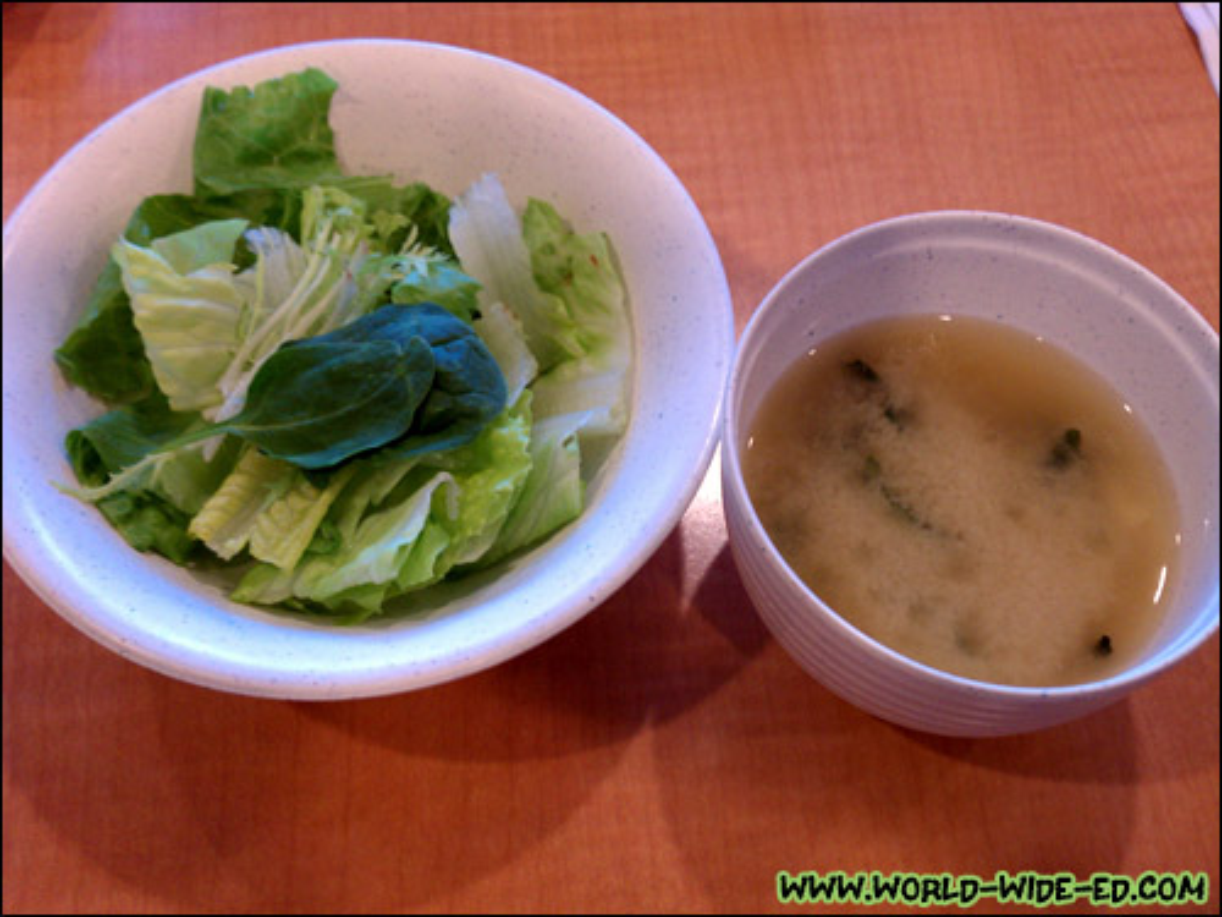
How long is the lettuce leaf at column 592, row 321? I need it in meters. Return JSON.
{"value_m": 0.052}
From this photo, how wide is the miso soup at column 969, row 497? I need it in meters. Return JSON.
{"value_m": 0.093}
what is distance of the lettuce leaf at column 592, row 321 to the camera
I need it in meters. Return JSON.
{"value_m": 0.307}
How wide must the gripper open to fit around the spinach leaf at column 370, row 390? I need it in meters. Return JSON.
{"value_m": 0.027}
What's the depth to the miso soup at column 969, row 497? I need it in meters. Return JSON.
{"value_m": 0.291}
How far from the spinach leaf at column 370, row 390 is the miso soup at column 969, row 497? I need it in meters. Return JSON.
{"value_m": 0.124}
